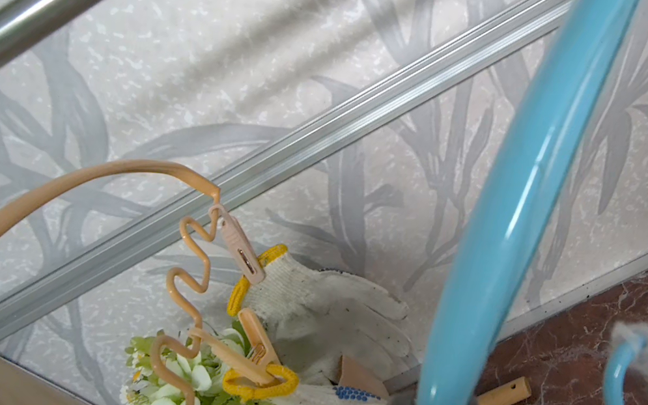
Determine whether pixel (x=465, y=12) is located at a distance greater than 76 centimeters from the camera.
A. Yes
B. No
B.
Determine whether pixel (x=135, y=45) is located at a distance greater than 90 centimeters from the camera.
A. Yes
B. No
B.
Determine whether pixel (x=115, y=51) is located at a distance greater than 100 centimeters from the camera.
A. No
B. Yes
A.
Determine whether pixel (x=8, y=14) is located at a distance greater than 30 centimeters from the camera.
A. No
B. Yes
A.
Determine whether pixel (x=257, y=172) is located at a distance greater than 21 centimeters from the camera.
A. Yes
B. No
A.
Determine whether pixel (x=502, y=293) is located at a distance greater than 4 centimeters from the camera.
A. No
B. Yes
B.
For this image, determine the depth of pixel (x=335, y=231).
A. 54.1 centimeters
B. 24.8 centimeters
A.
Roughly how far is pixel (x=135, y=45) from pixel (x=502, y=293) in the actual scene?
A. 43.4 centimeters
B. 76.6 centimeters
A.
